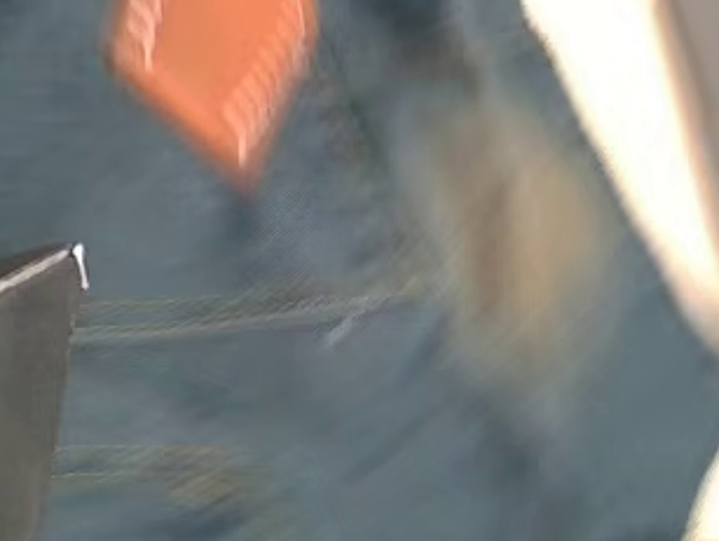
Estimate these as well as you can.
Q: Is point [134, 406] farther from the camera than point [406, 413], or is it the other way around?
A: Point [406, 413].
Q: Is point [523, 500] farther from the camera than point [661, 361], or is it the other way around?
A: Point [661, 361].
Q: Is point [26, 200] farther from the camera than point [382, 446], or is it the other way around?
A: Point [382, 446].
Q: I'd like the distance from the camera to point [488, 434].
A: 295 millimetres.
